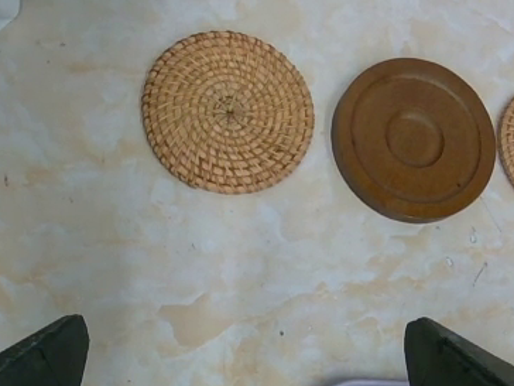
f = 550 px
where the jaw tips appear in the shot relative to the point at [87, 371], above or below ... above
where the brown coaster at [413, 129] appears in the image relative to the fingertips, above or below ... above
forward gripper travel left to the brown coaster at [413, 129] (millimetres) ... 213
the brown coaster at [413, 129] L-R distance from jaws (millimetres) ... right by 107
